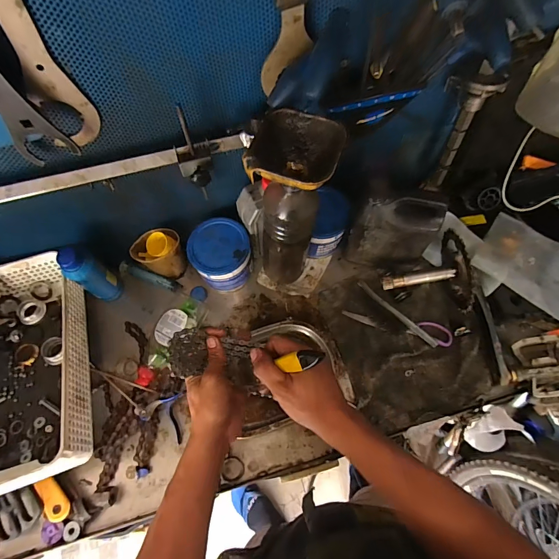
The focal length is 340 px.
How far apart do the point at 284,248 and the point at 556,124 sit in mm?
347

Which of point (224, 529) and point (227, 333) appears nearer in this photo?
point (227, 333)

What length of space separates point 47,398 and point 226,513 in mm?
920

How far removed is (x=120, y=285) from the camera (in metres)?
0.641

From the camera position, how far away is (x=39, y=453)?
48.7 cm

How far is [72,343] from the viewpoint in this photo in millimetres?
511

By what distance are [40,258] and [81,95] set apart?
0.319m

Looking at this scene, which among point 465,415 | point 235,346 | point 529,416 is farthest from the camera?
point 529,416

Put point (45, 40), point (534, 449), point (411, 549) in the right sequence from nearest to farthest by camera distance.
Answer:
point (45, 40)
point (411, 549)
point (534, 449)

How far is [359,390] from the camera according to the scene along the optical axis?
0.554 meters

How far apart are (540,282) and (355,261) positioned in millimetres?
285

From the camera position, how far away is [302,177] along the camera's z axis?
16.09 inches

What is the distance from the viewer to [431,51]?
382mm

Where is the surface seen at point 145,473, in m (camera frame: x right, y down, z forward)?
(-0.203, 0.293, 0.520)

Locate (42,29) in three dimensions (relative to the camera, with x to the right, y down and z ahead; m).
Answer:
(-0.216, -0.228, 0.314)

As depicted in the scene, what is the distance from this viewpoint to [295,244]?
51.6 cm

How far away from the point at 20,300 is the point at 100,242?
0.168 meters

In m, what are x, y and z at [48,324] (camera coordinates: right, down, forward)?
(-0.388, 0.075, 0.578)

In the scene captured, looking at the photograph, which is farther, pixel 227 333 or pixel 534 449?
pixel 534 449

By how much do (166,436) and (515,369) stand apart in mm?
566

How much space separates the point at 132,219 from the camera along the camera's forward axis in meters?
0.574

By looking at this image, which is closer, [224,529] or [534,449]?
[534,449]

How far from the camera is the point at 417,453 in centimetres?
123.4
